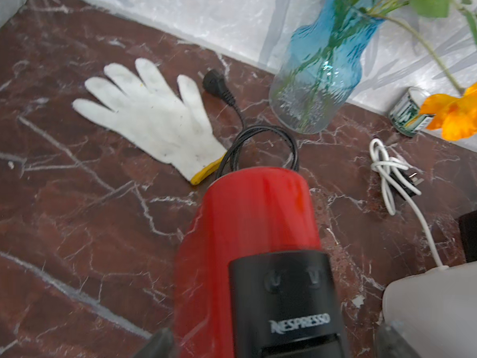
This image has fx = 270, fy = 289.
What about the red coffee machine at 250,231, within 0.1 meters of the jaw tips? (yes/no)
Yes.

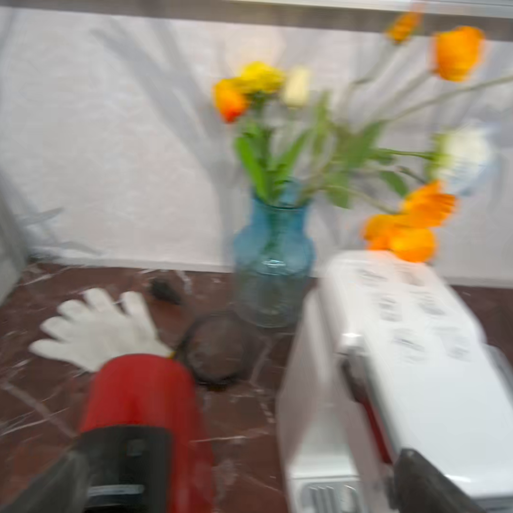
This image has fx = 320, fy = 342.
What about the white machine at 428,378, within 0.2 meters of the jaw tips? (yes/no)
Yes.

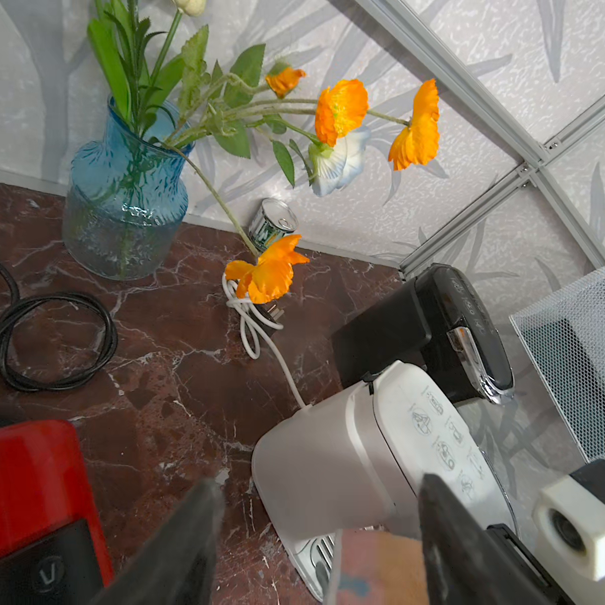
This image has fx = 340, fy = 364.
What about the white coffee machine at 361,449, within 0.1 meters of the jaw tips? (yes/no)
No.

